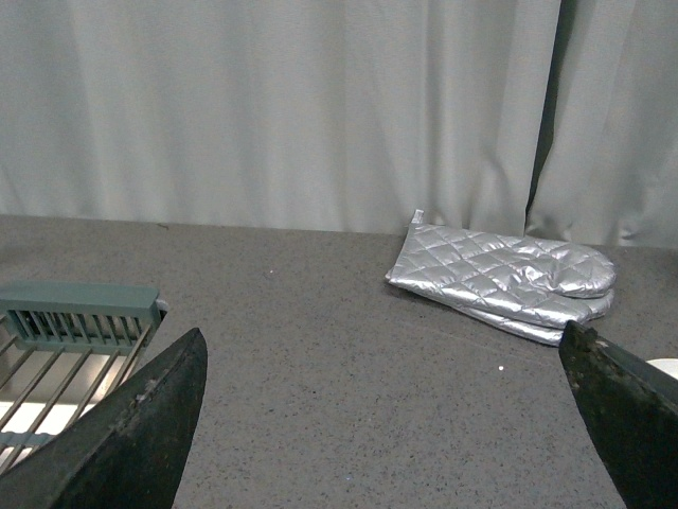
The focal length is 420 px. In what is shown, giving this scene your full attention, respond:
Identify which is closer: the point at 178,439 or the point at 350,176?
the point at 178,439

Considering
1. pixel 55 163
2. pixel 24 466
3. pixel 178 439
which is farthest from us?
pixel 55 163

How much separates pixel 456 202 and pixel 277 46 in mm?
324

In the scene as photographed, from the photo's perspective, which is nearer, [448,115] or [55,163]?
[448,115]

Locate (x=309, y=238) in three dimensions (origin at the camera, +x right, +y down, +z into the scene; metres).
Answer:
(-0.044, -0.034, 0.645)

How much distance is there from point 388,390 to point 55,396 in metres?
0.341

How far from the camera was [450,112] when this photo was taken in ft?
1.811

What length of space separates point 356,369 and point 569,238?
0.430 m

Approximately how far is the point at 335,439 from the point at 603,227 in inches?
21.48

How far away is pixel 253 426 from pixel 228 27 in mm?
459

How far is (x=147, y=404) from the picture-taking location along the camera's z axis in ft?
0.238

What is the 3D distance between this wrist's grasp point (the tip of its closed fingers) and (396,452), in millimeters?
293

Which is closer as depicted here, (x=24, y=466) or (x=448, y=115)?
(x=24, y=466)

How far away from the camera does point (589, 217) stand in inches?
25.17

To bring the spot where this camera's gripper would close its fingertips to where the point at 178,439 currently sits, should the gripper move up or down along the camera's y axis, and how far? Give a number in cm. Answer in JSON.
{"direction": "down", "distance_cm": 1.7}

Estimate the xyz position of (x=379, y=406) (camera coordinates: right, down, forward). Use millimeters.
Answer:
(38, 136, 393)

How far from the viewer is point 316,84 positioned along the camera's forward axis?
544 mm

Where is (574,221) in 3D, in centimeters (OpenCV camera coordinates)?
(35.7, -5.9, 63.5)

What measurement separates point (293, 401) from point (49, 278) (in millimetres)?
384

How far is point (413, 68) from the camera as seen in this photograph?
526mm

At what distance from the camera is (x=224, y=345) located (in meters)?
0.453

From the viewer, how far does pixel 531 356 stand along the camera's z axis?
0.454m

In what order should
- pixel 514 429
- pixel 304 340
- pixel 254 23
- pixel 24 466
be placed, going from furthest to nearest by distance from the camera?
pixel 254 23 → pixel 304 340 → pixel 514 429 → pixel 24 466

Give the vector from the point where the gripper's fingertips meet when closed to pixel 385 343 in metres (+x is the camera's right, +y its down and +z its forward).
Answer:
(0.040, 0.072, 0.361)

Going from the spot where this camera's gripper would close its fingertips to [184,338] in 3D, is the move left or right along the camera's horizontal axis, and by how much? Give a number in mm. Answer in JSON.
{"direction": "left", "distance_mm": 43}

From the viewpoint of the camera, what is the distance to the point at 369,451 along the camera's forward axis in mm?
355

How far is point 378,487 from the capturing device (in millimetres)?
329
